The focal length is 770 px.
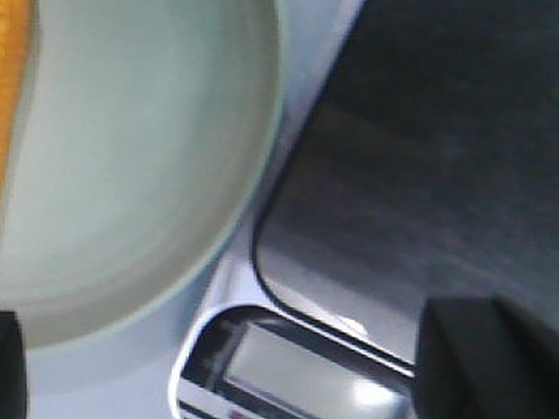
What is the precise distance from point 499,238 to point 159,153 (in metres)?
0.114

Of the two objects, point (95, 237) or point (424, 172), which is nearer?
point (424, 172)

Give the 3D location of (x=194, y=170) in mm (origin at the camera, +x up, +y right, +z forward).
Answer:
(13, -29, 264)

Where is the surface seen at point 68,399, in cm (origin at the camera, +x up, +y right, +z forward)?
(-7.0, -7.8, 28.6)

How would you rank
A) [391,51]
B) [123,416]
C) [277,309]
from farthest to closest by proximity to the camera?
[123,416]
[277,309]
[391,51]

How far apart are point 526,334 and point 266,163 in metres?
0.147

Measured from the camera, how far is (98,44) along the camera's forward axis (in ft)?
0.877

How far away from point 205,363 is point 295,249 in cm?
5.1

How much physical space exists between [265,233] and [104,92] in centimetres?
8.1

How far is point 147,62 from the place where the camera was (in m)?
0.267

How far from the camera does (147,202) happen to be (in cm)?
26.9

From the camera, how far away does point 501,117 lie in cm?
23.4

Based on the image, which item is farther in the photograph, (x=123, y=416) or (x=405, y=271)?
(x=123, y=416)

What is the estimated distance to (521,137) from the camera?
9.22 inches

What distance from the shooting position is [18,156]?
0.272m

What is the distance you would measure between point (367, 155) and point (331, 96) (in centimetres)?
2.1

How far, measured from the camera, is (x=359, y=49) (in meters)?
0.232

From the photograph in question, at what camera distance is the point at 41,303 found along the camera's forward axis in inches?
10.58

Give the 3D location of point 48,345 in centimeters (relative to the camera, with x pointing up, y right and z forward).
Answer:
(-4.5, -7.6, 25.5)

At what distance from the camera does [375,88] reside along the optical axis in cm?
23.3

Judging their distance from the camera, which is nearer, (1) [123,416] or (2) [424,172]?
(2) [424,172]

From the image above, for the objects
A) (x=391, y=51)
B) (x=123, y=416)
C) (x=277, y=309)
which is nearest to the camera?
(x=391, y=51)

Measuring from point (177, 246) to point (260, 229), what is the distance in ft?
0.115
